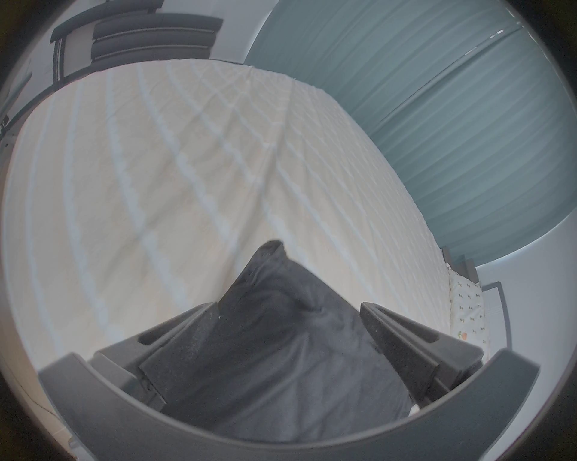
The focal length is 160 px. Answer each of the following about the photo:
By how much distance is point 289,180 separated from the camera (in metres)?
0.26

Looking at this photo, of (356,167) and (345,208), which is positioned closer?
(345,208)

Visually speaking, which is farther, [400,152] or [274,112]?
[400,152]

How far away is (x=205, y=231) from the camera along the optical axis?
6.23 inches

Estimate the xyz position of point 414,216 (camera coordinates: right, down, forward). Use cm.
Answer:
(69.4, -7.7, 70.9)

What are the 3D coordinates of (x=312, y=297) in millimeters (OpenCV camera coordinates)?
(30, 84, 184)

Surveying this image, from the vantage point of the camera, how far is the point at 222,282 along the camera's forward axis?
0.15m

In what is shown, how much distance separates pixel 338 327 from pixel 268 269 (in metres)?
0.13

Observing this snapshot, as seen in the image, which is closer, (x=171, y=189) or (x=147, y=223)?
(x=147, y=223)

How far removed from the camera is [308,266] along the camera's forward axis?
0.699ft

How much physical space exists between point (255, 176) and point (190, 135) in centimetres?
12.3

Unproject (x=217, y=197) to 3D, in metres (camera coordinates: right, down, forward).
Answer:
(-0.087, -0.040, 0.181)

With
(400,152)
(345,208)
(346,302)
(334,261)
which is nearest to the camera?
(346,302)

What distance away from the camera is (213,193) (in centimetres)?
17.9

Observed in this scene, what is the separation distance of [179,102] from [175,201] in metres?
0.22

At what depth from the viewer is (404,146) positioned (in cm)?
96.9

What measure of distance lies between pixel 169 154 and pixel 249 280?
194 millimetres

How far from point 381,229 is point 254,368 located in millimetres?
413

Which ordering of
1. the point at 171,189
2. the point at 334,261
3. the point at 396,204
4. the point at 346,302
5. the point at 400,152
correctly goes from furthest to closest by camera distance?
the point at 400,152 > the point at 396,204 > the point at 334,261 > the point at 346,302 > the point at 171,189

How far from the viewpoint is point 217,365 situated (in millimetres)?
108

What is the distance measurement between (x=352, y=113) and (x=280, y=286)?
149.1cm

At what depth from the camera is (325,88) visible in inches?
42.72

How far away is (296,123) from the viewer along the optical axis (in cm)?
37.4
